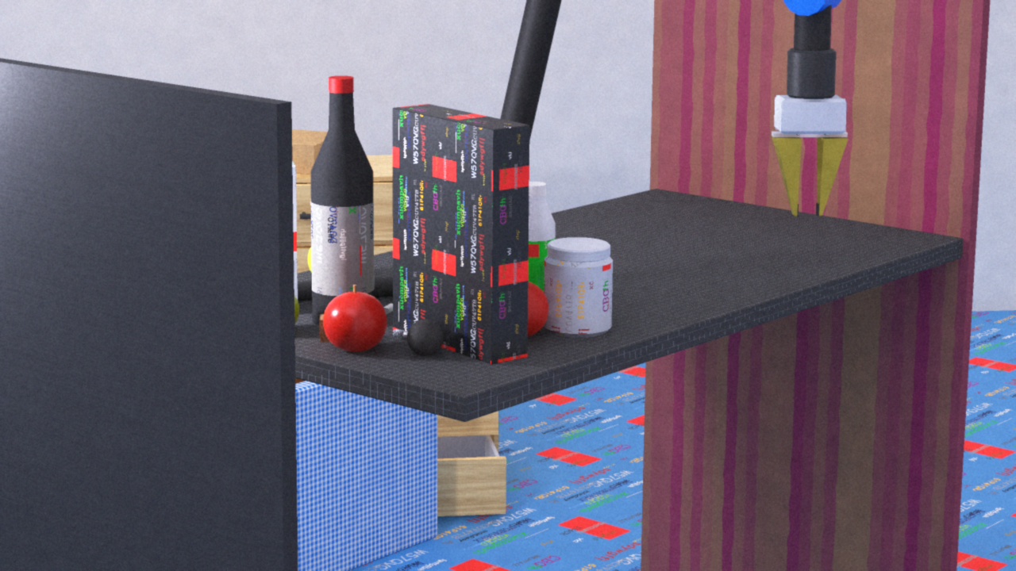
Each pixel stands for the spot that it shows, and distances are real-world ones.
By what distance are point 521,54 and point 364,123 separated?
10.574ft

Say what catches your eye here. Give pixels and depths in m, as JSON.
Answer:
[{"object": "box", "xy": [462, 228], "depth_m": 2.581}, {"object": "ball", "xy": [425, 337], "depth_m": 2.584}]

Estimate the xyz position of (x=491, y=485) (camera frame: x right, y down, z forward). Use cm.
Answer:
(-3.3, 41.2, 462.0)

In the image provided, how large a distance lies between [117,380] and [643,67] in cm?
386.0

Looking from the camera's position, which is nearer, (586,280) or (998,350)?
(586,280)

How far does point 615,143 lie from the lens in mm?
6131

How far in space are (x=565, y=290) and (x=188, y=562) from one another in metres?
0.592

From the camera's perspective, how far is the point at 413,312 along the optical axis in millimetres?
2679

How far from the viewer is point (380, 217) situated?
4.666m

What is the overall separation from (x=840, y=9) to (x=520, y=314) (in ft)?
3.245

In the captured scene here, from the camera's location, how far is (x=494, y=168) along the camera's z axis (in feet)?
8.274

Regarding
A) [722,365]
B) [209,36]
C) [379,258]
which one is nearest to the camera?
[379,258]

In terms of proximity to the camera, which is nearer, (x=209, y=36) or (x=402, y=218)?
(x=402, y=218)

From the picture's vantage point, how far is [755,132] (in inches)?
136.53

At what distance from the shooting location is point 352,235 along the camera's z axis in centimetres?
270.6

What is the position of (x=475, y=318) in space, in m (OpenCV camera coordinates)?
(-0.037, 0.038, 2.585)

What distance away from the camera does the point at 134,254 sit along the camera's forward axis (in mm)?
2321

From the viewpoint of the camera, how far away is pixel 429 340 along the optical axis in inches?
101.78
